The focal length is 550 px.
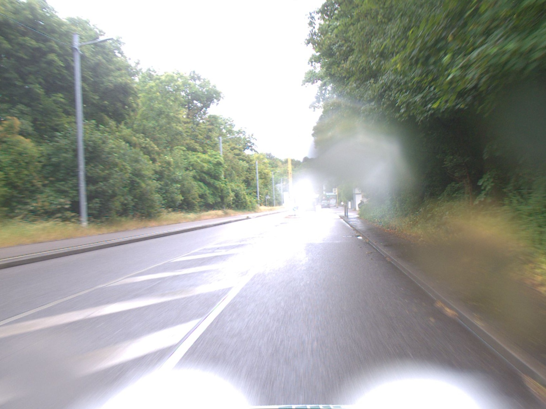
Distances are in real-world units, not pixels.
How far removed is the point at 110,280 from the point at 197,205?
39.3 metres

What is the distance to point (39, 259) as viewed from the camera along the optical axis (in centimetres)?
1417

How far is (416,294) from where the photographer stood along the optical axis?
366 inches

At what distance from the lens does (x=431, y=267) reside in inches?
461

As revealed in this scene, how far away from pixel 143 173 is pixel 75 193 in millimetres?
8121

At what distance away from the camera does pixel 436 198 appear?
24.4m

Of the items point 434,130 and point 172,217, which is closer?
point 434,130

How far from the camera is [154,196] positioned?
34761 mm

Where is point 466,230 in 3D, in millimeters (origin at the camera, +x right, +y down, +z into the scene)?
(6183, 783, 17379)

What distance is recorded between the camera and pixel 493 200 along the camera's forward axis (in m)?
18.2

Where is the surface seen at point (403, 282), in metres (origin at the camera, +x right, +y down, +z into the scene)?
(2.54, 1.45, 10.60)

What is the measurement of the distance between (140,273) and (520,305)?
775cm

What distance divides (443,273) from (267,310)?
14.5ft

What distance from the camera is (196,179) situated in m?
55.8

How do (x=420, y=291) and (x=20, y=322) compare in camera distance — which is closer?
(x=20, y=322)

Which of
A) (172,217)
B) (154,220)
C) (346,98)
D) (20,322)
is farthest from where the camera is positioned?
(172,217)

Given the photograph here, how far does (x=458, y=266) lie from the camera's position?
11.8m

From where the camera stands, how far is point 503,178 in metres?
17.2

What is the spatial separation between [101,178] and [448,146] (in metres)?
17.1

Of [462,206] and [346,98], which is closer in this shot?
[462,206]

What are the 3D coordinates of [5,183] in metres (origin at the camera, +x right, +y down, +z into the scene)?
(-11.37, -0.85, 23.87)

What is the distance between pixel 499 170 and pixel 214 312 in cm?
1260

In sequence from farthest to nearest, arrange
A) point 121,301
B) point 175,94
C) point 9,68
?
point 175,94 > point 9,68 > point 121,301
